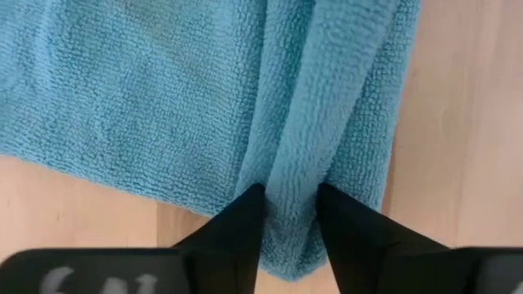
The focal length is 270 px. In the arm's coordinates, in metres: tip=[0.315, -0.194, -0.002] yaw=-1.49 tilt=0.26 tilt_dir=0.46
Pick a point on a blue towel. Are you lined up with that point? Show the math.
Blue towel: pixel (182, 100)
Going straight down, the gripper lands at: (288, 195)
Error right in the picture ≈ -0.045 m
Error up in the picture ≈ 0.040 m
Picture right, in the arm's axes = (cos(yaw), sin(yaw)) = (cos(-1.49), sin(-1.49)) = (0.081, -0.997)
Picture up, in the arm's axes = (-sin(yaw), cos(yaw)) = (0.997, 0.081)
Move = error right × picture right + error up × picture up = -0.045 × (0.081, -0.997) + 0.040 × (0.997, 0.081) = (0.036, 0.048) m
Target = tip + move = (0.315, -0.194) + (0.036, 0.048) = (0.351, -0.146) m
Length of the move = √(0.036² + 0.048²) = 0.060 m
Lined up (within 0.02 m)? 0.060 ≥ 0.02, so no
